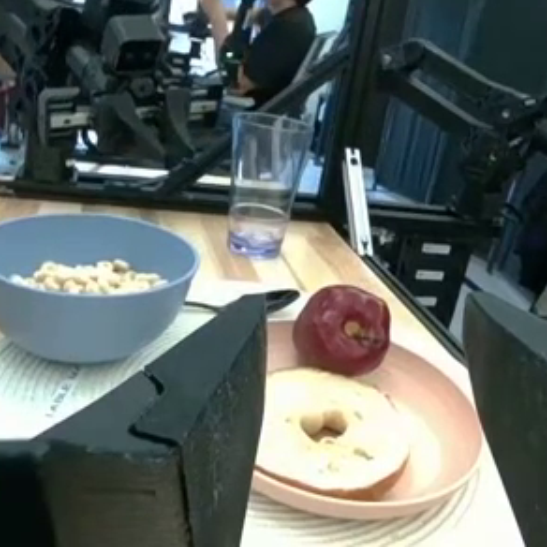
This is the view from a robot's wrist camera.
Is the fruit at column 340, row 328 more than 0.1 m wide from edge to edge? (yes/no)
no
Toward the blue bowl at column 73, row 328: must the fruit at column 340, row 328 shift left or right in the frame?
left
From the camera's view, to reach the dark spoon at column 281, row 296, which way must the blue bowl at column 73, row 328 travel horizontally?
right
